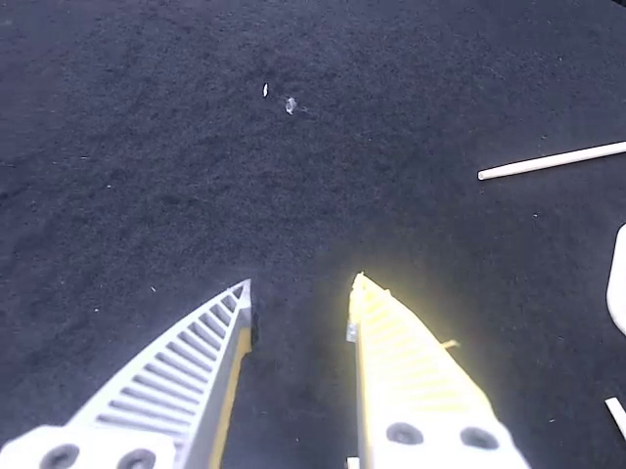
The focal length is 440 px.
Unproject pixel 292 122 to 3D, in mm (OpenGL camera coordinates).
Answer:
(-4, 54, -228)

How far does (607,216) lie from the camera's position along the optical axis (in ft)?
0.756

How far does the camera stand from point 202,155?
0.211 meters

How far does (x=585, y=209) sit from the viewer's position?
0.756 feet

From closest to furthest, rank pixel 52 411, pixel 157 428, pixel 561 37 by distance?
pixel 157 428, pixel 52 411, pixel 561 37

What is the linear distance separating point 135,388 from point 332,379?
9.8 centimetres

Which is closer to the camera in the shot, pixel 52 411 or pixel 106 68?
pixel 52 411

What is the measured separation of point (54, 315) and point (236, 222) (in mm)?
79

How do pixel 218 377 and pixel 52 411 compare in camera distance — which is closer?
pixel 218 377

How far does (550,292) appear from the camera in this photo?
0.669ft

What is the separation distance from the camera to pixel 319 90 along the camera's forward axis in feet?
0.791

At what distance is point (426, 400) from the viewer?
0.086 metres

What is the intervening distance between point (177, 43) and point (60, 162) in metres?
0.092

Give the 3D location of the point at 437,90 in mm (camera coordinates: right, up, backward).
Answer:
(78, 79, -255)

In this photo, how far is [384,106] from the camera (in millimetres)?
243

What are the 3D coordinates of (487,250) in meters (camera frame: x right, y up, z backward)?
(0.087, -0.011, -0.210)

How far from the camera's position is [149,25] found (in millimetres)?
245

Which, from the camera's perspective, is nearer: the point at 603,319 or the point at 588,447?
the point at 588,447

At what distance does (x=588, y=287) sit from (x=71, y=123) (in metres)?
0.253

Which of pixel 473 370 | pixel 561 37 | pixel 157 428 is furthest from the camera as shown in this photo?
pixel 561 37

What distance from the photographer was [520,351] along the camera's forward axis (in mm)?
188

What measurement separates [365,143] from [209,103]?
0.268ft

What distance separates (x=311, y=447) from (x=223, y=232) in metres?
0.092
